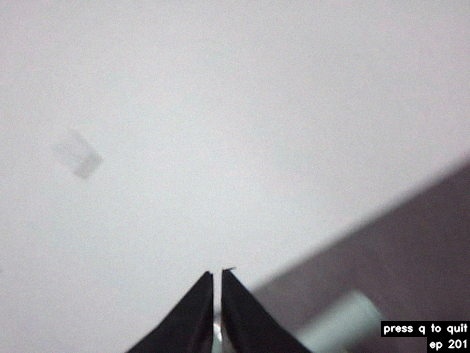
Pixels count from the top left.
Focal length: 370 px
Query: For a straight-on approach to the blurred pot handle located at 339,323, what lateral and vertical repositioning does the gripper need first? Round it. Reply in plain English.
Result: 11 cm right and 15 cm down should do it.
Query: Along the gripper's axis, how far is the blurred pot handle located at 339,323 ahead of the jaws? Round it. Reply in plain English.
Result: The blurred pot handle located at 339,323: 16 cm.
